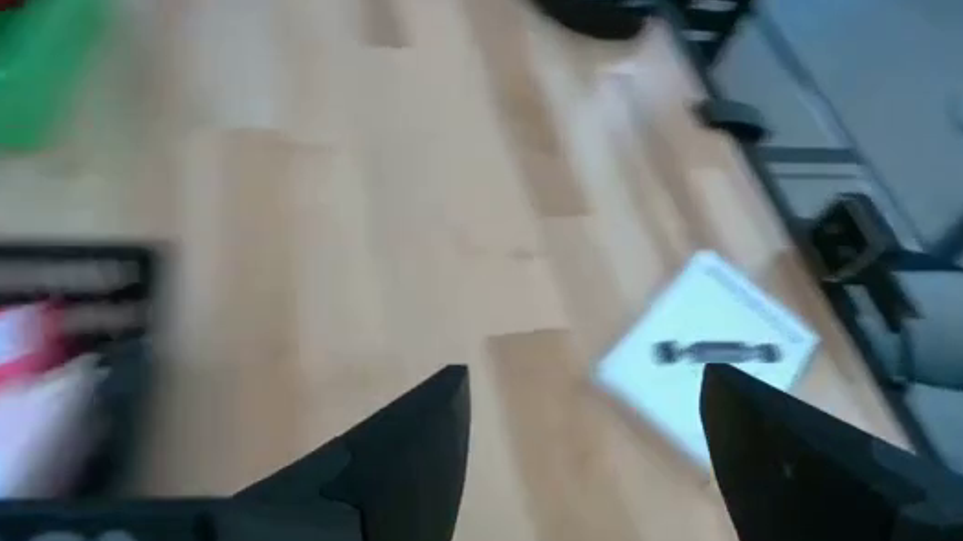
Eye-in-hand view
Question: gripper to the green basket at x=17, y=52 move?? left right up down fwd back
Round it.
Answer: 0.23m left, then 0.06m up, then 0.17m forward

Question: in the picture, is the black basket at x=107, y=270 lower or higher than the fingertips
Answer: Higher

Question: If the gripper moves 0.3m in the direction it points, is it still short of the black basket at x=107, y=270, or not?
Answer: Nope

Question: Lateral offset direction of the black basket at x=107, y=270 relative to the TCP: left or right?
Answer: Left

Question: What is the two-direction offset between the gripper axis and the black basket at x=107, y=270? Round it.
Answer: 0.19m left, then 0.02m down

